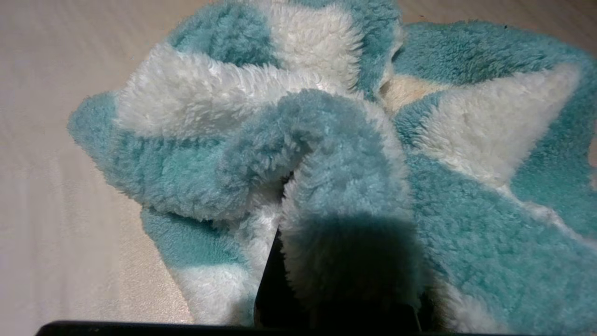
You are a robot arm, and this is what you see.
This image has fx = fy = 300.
Prompt: Identify the one closer to the camera: point (x=69, y=69) or point (x=59, y=189).
Response: That would be point (x=59, y=189).

Prompt: Depth-wise, point (x=56, y=184) or point (x=45, y=66): which comes first?
Response: Pretty sure it's point (x=56, y=184).

Prompt: ok so point (x=72, y=263) and point (x=52, y=62), which one is further away from the camera in this shot
Response: point (x=52, y=62)

Prompt: Camera distance of point (x=59, y=82) (inches)?
Response: It's 6.8 inches away.

Prompt: What's the length of the vector from point (x=72, y=263) to point (x=45, y=66) (inches)?
Response: The distance is about 4.7 inches.

Prompt: I need the actual distance from point (x=69, y=69) to point (x=59, y=82), not the on-screen one. [inches]
Response: Best guess: 0.4 inches.

Prompt: how far between point (x=59, y=189) and point (x=52, y=62)
[inches]
Response: roughly 3.3 inches

